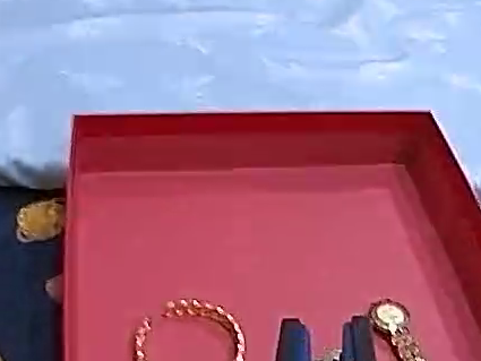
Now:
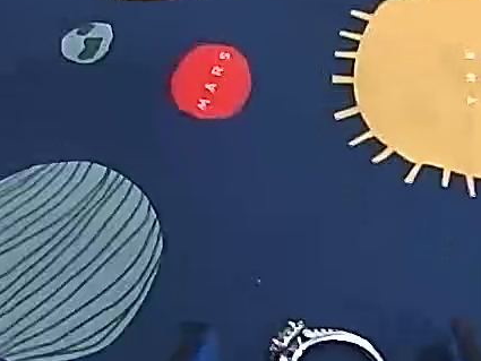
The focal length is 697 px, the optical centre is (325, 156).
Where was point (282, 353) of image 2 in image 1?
out of view
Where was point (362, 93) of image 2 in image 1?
out of view
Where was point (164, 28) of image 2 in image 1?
out of view
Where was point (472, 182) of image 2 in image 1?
out of view
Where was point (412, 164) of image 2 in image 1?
out of view
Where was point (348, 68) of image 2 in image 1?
out of view
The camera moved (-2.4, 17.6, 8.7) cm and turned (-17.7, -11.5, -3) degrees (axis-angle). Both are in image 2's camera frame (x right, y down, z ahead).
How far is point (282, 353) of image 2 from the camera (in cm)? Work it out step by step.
Same point in image 1: out of view, so can't triangulate
Depth ≈ 12.9 cm
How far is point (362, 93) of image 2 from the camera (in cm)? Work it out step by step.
Same point in image 1: out of view, so can't triangulate
Depth ≈ 17.1 cm
